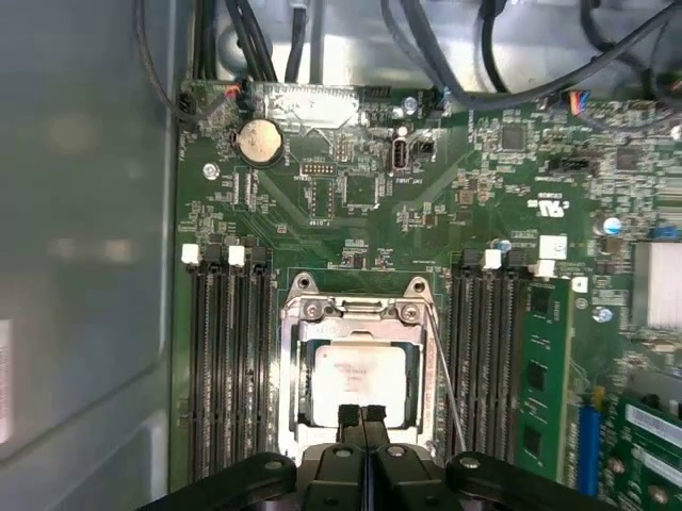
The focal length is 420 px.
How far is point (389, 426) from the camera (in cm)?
19.8
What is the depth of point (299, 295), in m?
0.20
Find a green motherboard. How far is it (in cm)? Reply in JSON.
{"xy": [491, 226], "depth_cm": 20.7}
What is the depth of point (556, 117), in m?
0.21
